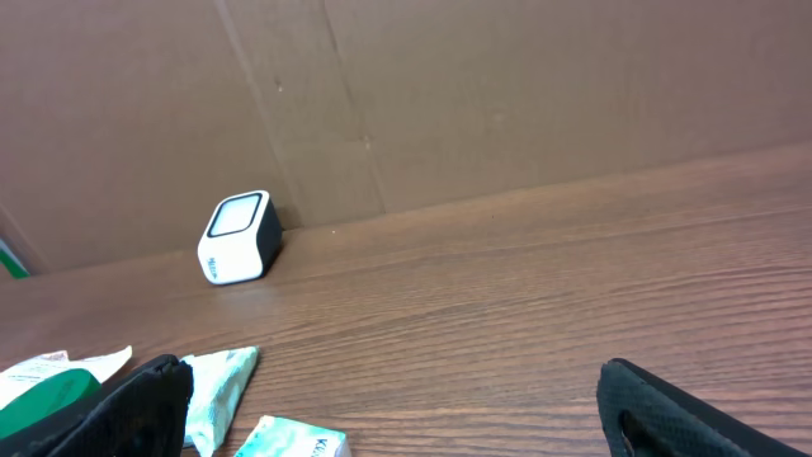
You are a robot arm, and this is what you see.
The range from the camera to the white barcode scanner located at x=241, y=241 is 55 centimetres.
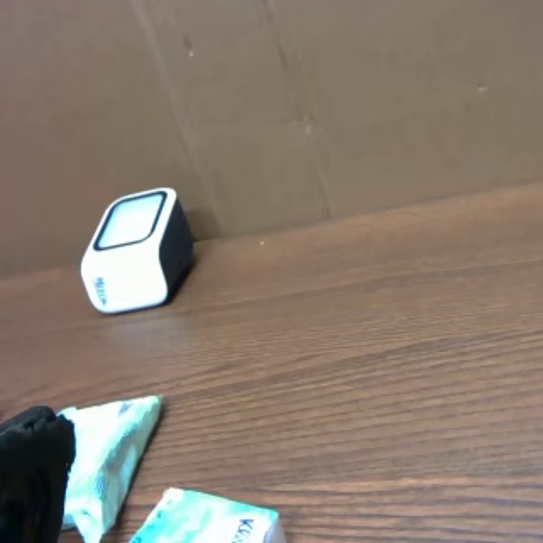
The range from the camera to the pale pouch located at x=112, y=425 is 38 centimetres.
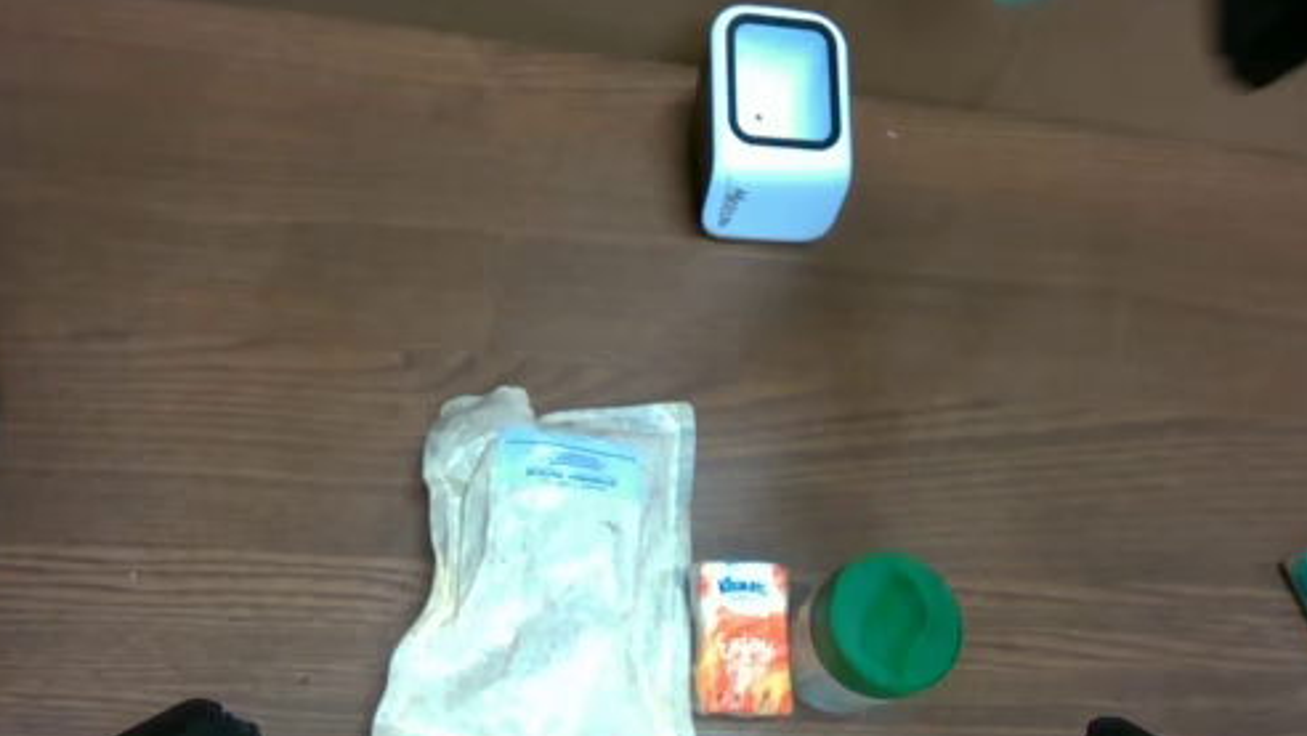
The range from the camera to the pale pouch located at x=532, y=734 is 40 centimetres.
